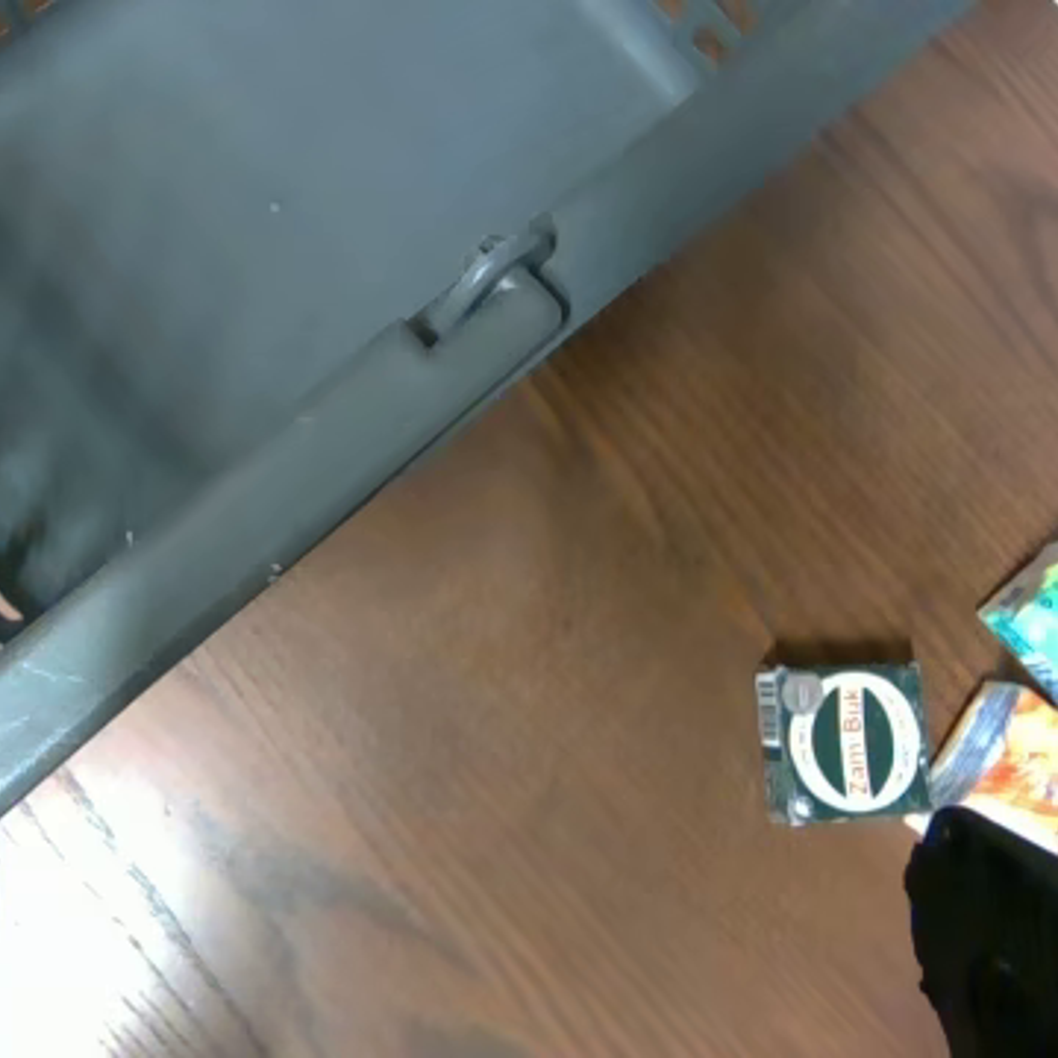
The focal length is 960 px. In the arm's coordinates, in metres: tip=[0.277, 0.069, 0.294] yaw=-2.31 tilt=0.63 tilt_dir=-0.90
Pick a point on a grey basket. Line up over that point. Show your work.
Grey basket: pixel (233, 327)
Spot straight below the gripper: (349, 737)
Gap right in the image ≈ -0.051 m
Gap up in the image ≈ 0.158 m
Image right, in the arm's axes = (cos(yaw), sin(yaw)) = (cos(-2.31), sin(-2.31)) = (-0.674, -0.739)
Image up, in the arm's axes = (-sin(yaw), cos(yaw)) = (0.739, -0.674)
Move = gap right × image right + gap up × image up = -0.051 × (-0.674, -0.739) + 0.158 × (0.739, -0.674) = (0.151, -0.069) m
Target = tip + move = (0.277, 0.069) + (0.151, -0.069) = (0.428, 0.000) m
Length of the move = √(0.151² + (-0.069)²) = 0.166 m
Lined up before moving (within 0.02 m)? 0.166 ≥ 0.02, so no
